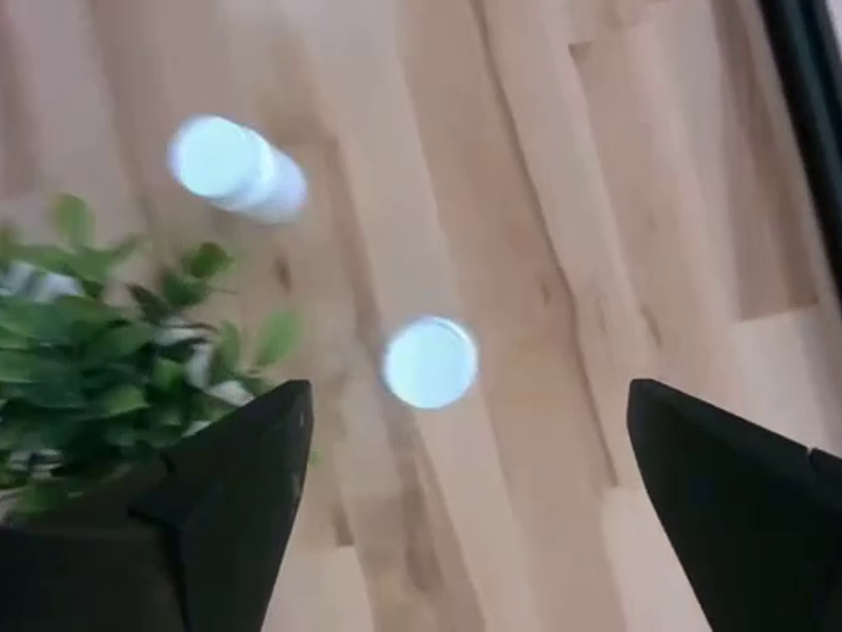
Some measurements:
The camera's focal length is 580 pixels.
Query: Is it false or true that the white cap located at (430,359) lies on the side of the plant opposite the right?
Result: false
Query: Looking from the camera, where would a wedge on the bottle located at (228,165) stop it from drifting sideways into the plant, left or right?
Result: left
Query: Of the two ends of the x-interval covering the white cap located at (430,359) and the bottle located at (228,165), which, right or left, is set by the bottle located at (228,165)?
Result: left
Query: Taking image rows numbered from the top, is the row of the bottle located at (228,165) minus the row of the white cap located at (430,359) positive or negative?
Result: negative
